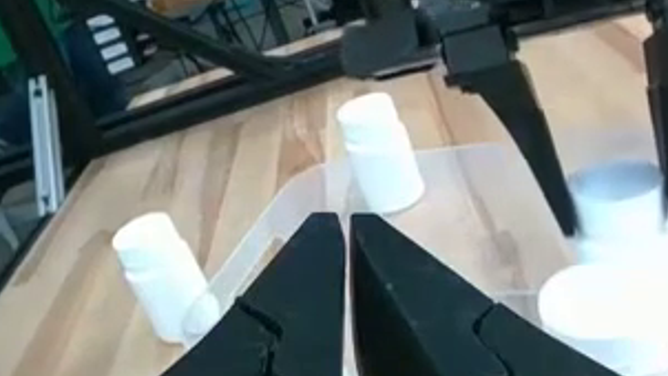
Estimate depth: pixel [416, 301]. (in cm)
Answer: Pixel [416, 301] sits about 7.8 centimetres away.
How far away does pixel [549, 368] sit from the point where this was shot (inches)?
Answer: Roughly 2.6 inches.
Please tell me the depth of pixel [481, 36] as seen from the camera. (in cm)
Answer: Estimated at 27.8 centimetres.
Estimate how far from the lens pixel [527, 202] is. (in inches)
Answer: It's about 17.1 inches away.
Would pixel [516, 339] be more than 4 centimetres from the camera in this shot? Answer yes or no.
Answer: Yes
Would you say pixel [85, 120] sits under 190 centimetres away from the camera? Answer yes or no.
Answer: Yes
